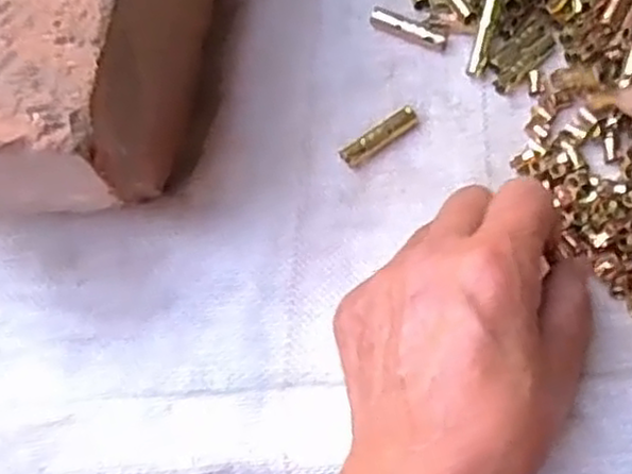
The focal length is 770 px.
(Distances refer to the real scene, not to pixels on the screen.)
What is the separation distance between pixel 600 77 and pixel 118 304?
236mm

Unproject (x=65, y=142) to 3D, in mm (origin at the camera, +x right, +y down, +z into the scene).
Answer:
(-76, -29, 262)

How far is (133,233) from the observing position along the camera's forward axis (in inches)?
14.27

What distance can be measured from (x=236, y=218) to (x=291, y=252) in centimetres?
3.0

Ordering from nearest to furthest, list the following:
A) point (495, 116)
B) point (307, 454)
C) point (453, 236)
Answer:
point (453, 236)
point (307, 454)
point (495, 116)

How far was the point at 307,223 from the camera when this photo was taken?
34.5cm

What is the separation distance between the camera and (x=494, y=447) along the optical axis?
234mm

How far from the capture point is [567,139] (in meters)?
0.341

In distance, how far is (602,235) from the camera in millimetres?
314

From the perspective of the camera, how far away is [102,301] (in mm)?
349

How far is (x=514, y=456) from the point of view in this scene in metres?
0.236

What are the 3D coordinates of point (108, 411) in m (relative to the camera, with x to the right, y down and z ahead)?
(-0.078, 0.068, 0.323)

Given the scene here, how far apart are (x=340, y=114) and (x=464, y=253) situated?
136 mm

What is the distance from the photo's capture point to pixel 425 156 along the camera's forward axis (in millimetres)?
356

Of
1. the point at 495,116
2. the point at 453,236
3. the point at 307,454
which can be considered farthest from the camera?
the point at 495,116

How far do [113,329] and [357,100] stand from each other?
0.148m

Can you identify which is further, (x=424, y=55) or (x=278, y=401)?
(x=424, y=55)

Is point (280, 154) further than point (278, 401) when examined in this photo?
Yes

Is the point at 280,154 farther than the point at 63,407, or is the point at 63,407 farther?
the point at 280,154

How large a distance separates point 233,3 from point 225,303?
16.4cm

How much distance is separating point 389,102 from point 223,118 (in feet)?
0.255

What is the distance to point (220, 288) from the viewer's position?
337 millimetres

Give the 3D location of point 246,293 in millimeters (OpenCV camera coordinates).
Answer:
(-27, 24, 334)
